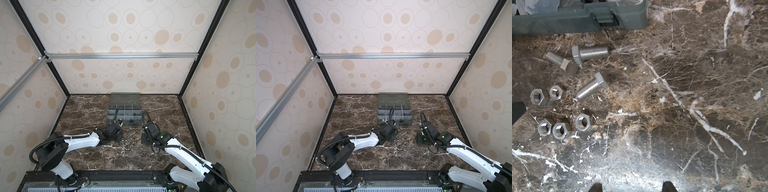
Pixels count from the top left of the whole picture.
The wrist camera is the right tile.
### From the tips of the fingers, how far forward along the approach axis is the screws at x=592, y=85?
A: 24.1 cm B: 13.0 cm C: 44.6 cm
B: 13.0 cm

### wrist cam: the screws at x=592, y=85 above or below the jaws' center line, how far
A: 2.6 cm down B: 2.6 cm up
B: 2.6 cm up

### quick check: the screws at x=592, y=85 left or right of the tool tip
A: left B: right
A: left

